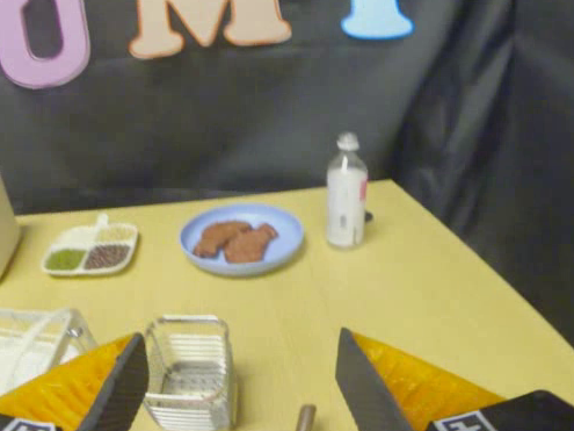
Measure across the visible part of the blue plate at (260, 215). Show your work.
Actual size ≈ 20.6 cm
Opposite edges: (180, 239), (303, 239)
Apparent size = 303 - 180 = 123 px
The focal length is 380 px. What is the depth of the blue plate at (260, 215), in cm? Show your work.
Depth = focal length * actual size / apparent size = 380 * 20.6 / 123 = 63.6 cm
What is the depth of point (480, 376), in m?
0.321
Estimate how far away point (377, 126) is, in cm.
83.5
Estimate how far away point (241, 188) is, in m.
0.915
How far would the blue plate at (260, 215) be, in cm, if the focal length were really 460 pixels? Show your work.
Depth = focal length * actual size / apparent size = 460 * 20.6 / 123 = 77.0 cm
